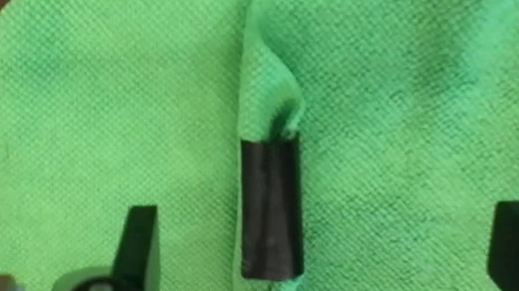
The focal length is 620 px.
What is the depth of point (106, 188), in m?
0.220
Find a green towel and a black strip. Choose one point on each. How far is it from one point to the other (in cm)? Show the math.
Green towel: pixel (404, 32), depth: about 19.2 cm
Black strip: pixel (274, 262), depth: about 20.7 cm
Offset across the image: about 8.4 cm
Depth offset = 20.7 - 19.2 = 1.5 cm
Total distance = sqrt(offset across the image^2 + depth offset^2) = sqrt(8.4^2 + 1.5^2) = 8.5 cm
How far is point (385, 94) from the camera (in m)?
0.200
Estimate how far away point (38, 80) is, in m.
0.206
